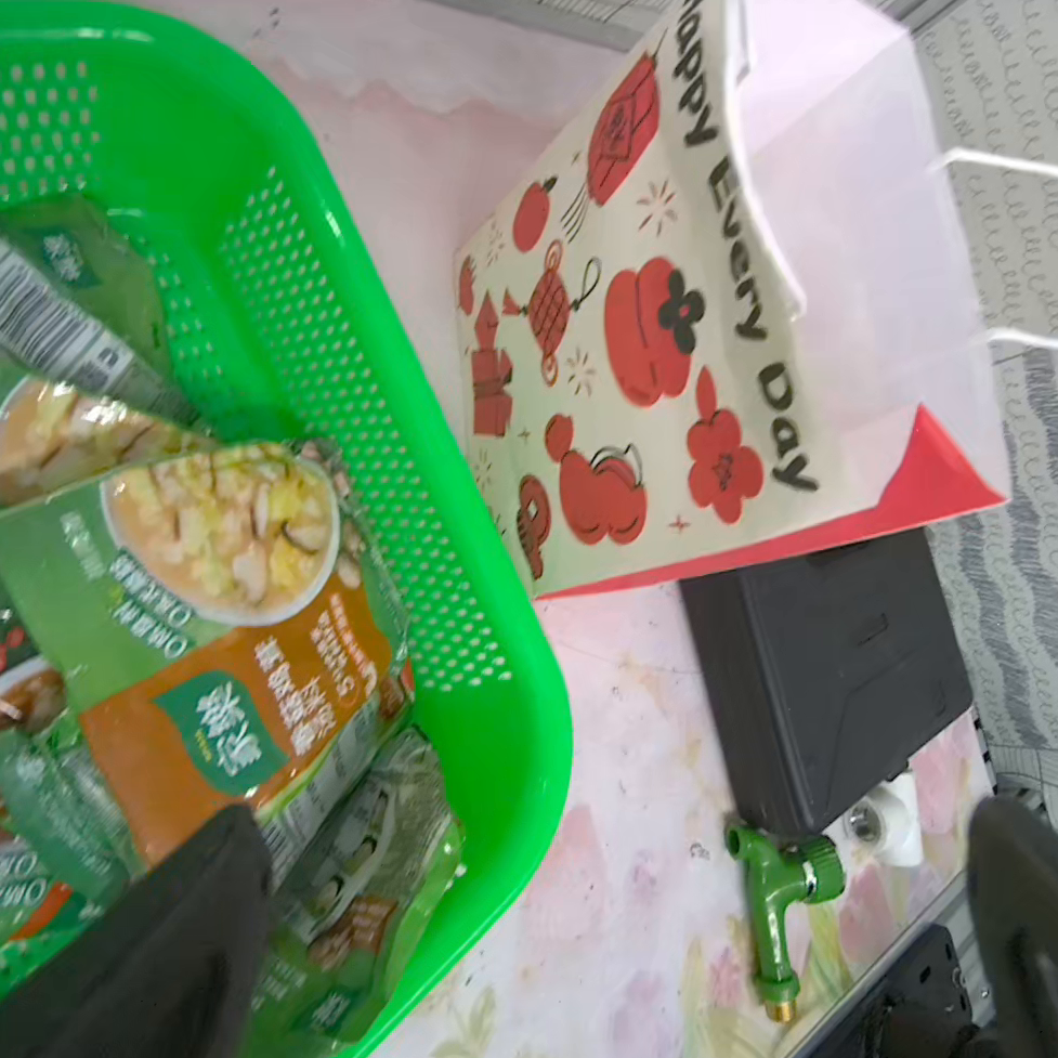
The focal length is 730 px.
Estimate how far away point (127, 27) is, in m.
0.291
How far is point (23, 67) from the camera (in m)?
0.276
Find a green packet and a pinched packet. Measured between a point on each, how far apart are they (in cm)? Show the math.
Green packet: pixel (362, 895), depth: about 27.3 cm
Pinched packet: pixel (195, 578), depth: about 26.8 cm
Offset across the image: about 12.7 cm
Depth offset = 27.3 - 26.8 = 0.5 cm
Total distance = sqrt(offset across the image^2 + depth offset^2) = sqrt(12.7^2 + 0.5^2) = 12.7 cm
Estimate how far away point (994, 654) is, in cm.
74.7
